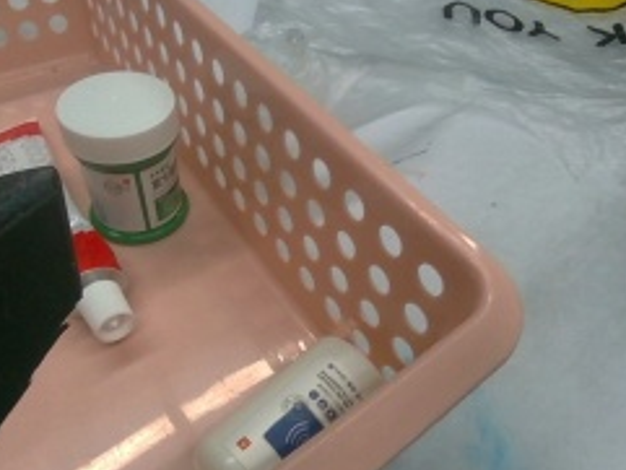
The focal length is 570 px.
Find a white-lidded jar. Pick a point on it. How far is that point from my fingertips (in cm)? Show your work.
Where the fingertips would meet: pixel (352, 196), depth ≈ 10.8 cm
White-lidded jar: pixel (115, 110), depth ≈ 19.4 cm
Ahead = object depth - fingertip depth = 19.4 - 10.8 = 8.6 cm
Right of the fingertips ≈ -7.8 cm
Down from the fingertips ≈ -3.4 cm
Distance = √(ahead² + right² + down²) = √(8.6² + (-7.8)² + (-3.4)²) = 12.1 cm
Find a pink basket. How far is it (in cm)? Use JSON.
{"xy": [313, 253], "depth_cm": 18.1}
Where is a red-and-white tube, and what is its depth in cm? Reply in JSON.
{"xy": [11, 149], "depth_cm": 23.8}
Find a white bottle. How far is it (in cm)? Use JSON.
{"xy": [318, 388], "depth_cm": 15.5}
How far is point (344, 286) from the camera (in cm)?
17.2
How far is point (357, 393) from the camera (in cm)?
15.7
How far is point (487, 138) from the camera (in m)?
0.288
